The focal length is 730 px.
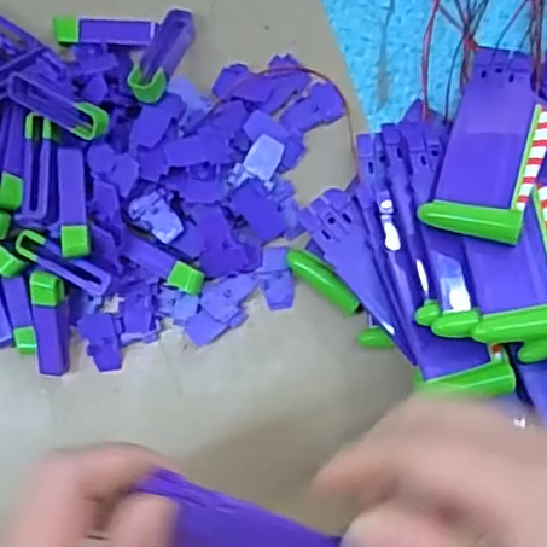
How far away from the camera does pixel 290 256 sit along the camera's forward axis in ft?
1.059

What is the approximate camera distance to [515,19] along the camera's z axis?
12.38 inches

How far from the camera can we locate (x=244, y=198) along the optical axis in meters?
0.318

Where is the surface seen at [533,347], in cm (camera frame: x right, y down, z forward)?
(10.3, 3.0, 28.2)

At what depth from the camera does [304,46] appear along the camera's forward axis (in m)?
0.328

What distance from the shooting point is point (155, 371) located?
1.092 ft

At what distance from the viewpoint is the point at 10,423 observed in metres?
0.341

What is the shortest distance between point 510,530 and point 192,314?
180mm

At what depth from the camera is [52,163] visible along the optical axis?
31.6cm

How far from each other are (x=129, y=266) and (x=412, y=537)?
187 millimetres

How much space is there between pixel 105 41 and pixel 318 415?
184mm

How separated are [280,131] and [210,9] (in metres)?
0.062

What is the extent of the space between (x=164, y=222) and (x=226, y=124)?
49mm

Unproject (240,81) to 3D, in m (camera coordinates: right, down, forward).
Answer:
(-0.013, -0.080, 0.326)

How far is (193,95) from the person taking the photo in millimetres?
322

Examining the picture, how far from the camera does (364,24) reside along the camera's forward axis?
0.327 metres

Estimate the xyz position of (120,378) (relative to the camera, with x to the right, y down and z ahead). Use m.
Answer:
(-0.069, 0.049, 0.335)
